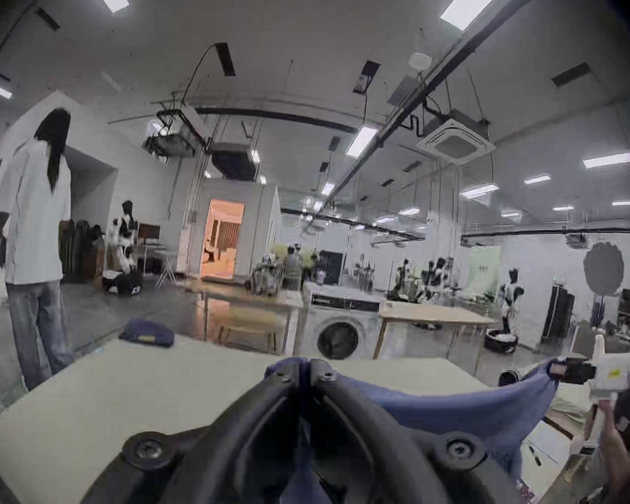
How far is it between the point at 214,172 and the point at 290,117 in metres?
3.702

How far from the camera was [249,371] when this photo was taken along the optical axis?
84.6cm

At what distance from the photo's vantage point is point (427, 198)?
7.341 m

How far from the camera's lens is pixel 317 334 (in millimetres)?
1626

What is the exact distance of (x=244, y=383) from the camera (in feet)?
2.435

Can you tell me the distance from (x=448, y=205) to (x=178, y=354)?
7.864 meters

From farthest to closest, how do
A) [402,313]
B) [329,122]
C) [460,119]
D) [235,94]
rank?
[235,94]
[329,122]
[460,119]
[402,313]

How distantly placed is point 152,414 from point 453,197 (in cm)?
832.9

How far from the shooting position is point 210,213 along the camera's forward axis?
619.5 cm

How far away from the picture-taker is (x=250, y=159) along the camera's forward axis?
5297 mm

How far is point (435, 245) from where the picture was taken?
6.258 m

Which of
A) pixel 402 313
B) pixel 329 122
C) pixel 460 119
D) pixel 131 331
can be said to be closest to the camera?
pixel 131 331

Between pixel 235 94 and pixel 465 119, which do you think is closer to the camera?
pixel 465 119

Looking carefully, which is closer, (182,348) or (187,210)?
(182,348)

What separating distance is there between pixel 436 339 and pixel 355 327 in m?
2.889

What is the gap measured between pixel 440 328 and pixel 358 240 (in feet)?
17.120

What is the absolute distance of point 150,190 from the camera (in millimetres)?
4492

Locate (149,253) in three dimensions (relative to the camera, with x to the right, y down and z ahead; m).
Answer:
(-4.058, -0.038, 4.293)

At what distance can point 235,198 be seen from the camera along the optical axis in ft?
20.518

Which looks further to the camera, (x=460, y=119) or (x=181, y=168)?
(x=181, y=168)

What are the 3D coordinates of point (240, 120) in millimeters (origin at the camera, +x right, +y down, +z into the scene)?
(-2451, -4523, 6258)

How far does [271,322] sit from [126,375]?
4.839 feet

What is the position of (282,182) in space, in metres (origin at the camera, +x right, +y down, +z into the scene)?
(-1.355, -2.937, 8.799)
